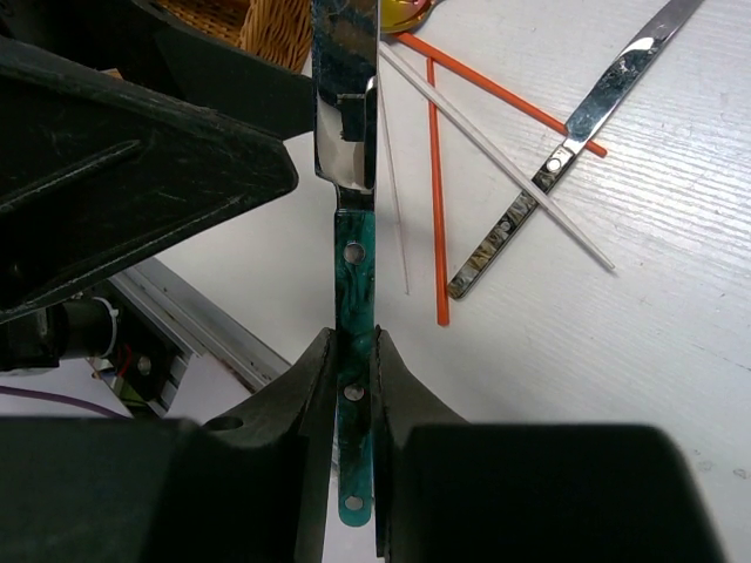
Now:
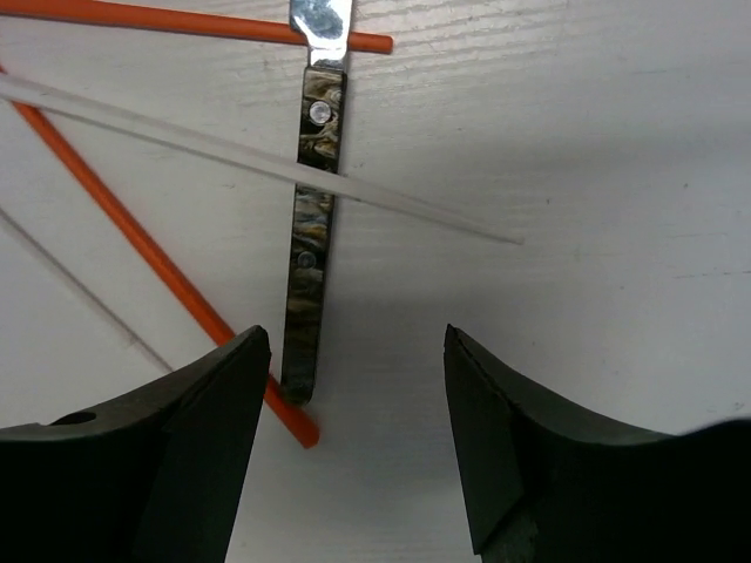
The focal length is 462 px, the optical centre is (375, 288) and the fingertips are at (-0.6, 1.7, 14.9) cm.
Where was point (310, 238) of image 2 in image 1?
[513, 217]
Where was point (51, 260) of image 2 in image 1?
[391, 170]
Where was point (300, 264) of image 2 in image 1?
[501, 227]
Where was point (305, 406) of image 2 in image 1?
[453, 302]
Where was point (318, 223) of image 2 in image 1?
[521, 212]
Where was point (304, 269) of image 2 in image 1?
[501, 230]
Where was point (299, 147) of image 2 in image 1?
[535, 175]
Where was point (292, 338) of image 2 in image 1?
[472, 260]
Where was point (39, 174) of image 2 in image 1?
[416, 133]
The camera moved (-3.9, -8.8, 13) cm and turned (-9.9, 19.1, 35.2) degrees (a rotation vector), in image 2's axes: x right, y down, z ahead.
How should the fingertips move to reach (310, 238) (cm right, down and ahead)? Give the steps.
In image 1: (513, 217)
Lens distortion: small
Corrected for the turn = (513, 217) rotated by (9.9, -19.1, -35.2) degrees = (275, 116)
Disparity in y = 116 - 238 = -122 px
Pixels from centre = 116 - 288 = -172 px
Depth = (focal length × move down - pixels from centre × move ahead) / disparity = (462 × (-8.8) - (-172) × 13) / (-122) = (-4065.6 - (-2236)) / (-122) = -1829.6 / (-122) = 15.0 cm
Right of the camera = (x - centre x) × depth / focal length = (310 - 375) × 15.0 / 462 = -2.1 cm
Down from the camera = (y - centre y) × depth / focal length = (238 - 288) × 15.0 / 462 = -1.6 cm
Offset = (right, down, depth) - fingertips = (-2.1, -1.6, 15.0) - (-0.6, 1.7, 14.9) = (-1.5, -3.3, 0.1) cm
Between the fingers? no
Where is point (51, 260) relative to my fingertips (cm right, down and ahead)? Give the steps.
In image 1: (391, 170)
Lens distortion: small
Corrected for the turn = (391, 170) rotated by (9.9, -19.1, -35.2) degrees = (129, 137)
Disparity in y = 137 - 260 = -123 px
Pixels from centre = 137 - 288 = -151 px
Depth = (focal length × move down - pixels from centre × move ahead) / disparity = (462 × (-8.8) - (-151) × 13) / (-123) = (-4065.6 - (-1963)) / (-123) = -2102.6 / (-123) = 17.1 cm
Right of the camera ≈ -12.2 cm
Down from the camera ≈ -1.0 cm
Offset = (right, down, depth) - fingertips = (-12.2, -1.0, 17.1) - (-0.6, 1.7, 14.9) = (-11.6, -2.7, 2.2) cm
Between the fingers? no
